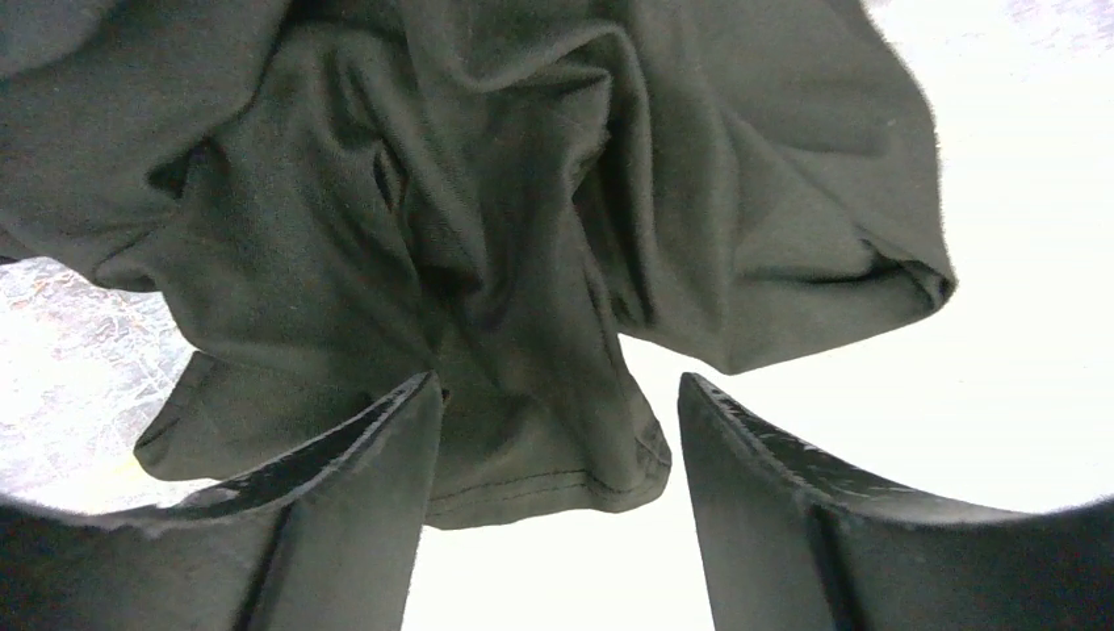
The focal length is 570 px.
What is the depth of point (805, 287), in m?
0.176
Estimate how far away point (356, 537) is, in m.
0.087
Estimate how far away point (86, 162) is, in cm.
11.8
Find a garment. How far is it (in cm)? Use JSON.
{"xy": [411, 187], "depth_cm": 13.8}
